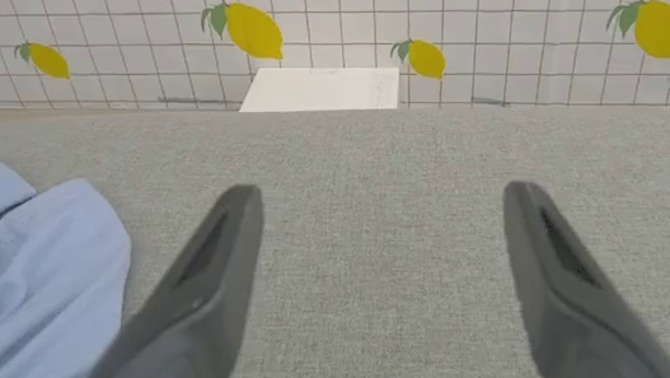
Question: Looking at this photo, would you say the surface at <209, 256> is nearer to the camera than the surface at <403, 10>?
Answer: Yes

Question: Looking at this photo, would you say the surface at <622, 60> is nearer to the camera than the surface at <115, 236>?
Answer: No

Question: Looking at this photo, would you say the surface at <551, 274> is nearer to the camera than the surface at <112, 32>?
Answer: Yes

Question: distance the surface at <551, 274> and the surface at <622, 60>
[mm]
Answer: The surface at <551, 274> and the surface at <622, 60> sit about 922 mm from each other.

Question: What is the depth value of the surface at <78, 266>, in mm?
Answer: From the lens, the surface at <78, 266> is about 293 mm away.

Question: Give the 3D distance separating the surface at <403, 10> and the surface at <115, 236>. [mm]
Answer: The distance separating the surface at <403, 10> and the surface at <115, 236> is roughly 675 mm.

